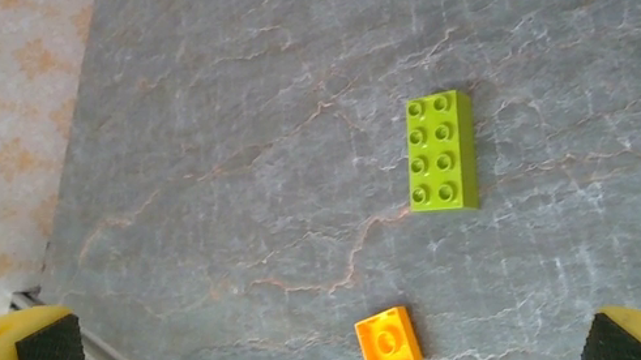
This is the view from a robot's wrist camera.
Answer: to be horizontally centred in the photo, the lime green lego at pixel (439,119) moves left.
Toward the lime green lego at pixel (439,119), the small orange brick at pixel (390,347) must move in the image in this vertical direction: up.
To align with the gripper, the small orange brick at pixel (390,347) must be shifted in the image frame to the left.
